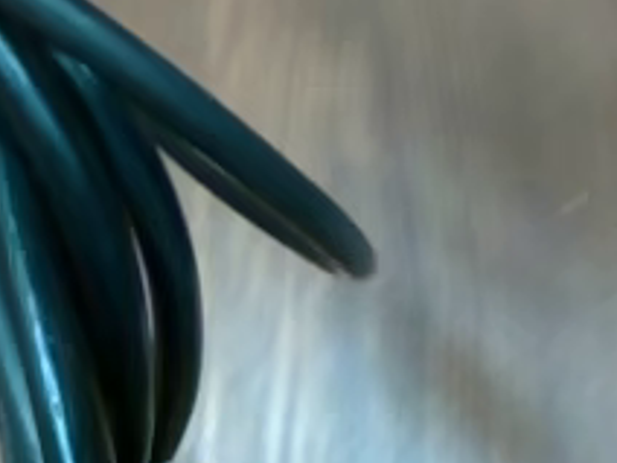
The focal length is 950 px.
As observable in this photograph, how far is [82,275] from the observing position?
3.34 inches

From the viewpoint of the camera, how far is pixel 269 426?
357 millimetres

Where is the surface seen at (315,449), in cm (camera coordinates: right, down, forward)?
(0.1, 7.8, 35.1)

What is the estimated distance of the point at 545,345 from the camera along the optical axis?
34.7cm

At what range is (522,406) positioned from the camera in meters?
0.342

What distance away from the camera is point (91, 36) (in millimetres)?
81

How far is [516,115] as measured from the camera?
1.223 feet

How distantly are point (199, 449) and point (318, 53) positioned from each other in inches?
6.58

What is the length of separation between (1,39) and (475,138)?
0.308m

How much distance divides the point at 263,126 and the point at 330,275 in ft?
0.230

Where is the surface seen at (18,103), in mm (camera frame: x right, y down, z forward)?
(-25, -11, 80)

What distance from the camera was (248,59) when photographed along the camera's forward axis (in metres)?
0.405

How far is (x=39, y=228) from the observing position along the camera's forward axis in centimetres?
8.2

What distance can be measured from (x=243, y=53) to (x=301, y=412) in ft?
0.501

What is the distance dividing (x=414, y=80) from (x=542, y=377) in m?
0.123

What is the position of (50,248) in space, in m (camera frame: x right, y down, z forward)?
(-0.023, 0.002, 0.082)

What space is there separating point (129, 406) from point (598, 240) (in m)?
0.291

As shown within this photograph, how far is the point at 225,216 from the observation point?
0.386 metres
